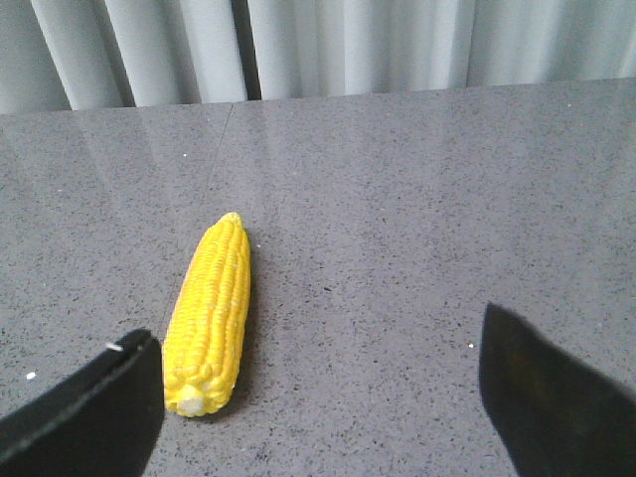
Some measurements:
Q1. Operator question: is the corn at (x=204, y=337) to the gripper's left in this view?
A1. Yes

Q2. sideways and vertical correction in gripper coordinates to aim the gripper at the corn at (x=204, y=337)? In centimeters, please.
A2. Move the gripper 6.9 cm left and 9.0 cm down.

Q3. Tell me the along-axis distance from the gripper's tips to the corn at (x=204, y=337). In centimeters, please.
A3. 14.8 cm in the pointing direction.

